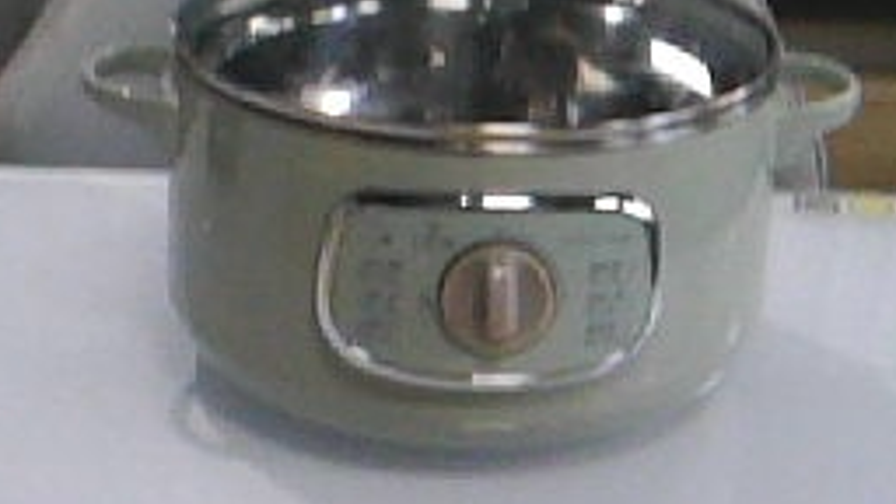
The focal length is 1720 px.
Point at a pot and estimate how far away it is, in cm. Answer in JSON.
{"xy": [474, 187], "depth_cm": 58.4}
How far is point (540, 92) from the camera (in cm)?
62.7
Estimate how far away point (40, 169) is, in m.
0.91
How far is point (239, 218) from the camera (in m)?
0.63
